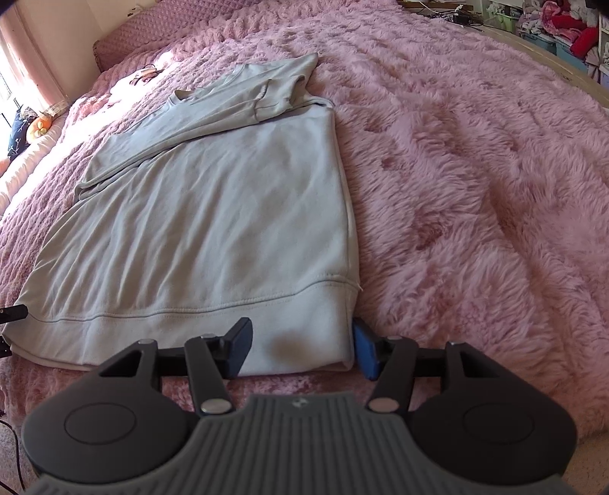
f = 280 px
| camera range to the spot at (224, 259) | 21.7 cm |
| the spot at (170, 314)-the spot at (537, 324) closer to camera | The spot at (537, 324) |
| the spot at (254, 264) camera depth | 20.5 cm |
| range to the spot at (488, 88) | 24.2 cm |
